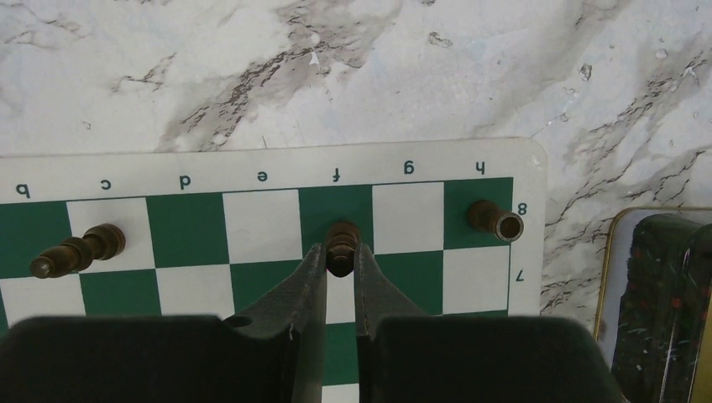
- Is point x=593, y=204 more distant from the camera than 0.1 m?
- yes
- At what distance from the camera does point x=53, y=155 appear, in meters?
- roughly 0.170 m
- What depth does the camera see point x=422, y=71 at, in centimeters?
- roughly 17.9 cm
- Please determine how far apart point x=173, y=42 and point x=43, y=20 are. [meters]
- roughly 0.056 m
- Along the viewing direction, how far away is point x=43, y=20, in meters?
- roughly 0.162 m
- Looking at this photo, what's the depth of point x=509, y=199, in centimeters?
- roughly 19.2 cm
